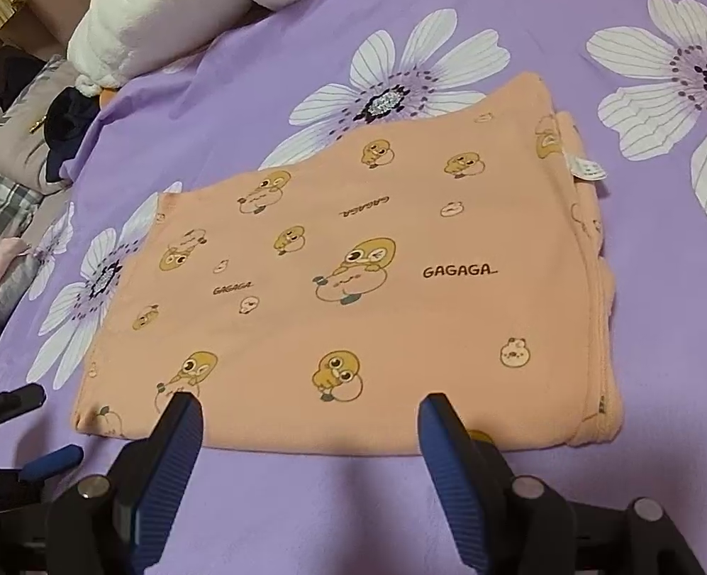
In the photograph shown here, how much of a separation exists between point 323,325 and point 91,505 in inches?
6.23

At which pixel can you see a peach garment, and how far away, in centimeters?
[347, 282], 23.1 centimeters

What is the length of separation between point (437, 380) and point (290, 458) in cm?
8.1

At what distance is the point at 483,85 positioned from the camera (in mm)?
317

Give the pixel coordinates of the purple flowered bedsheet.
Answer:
(702,395)

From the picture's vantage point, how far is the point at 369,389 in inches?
7.40

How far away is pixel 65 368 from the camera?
352 mm

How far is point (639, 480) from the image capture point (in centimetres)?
12.6

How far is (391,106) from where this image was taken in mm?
356

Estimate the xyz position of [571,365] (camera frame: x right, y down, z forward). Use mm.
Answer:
(88, 31, 158)

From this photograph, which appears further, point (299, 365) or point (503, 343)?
point (299, 365)

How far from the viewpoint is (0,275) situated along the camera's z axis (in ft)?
1.724

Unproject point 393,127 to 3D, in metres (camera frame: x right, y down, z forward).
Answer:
(0.031, -0.118, 0.308)

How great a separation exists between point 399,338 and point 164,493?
13.3cm

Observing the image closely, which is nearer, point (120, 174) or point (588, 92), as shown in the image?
point (588, 92)

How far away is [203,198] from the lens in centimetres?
38.0

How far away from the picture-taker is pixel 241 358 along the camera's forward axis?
0.227m

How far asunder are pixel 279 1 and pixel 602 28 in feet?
1.272

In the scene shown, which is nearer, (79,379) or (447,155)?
(447,155)
